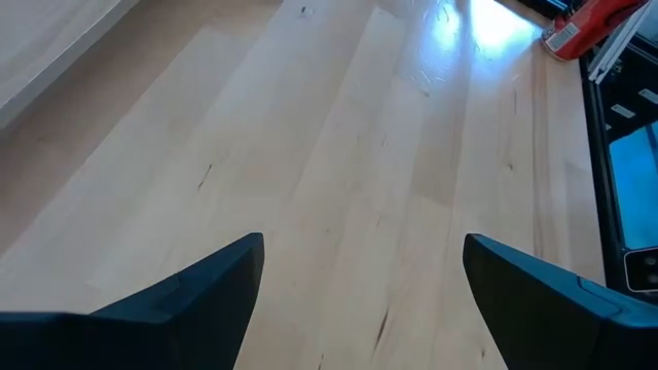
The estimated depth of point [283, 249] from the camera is 24.3 cm.
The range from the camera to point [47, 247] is 19.7 cm.
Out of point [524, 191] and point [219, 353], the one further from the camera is point [524, 191].
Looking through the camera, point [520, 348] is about 7.9 cm away.
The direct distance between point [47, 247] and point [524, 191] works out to 40.8 cm.
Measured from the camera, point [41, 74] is 19.4 cm away.
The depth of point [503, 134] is 38.1 cm.
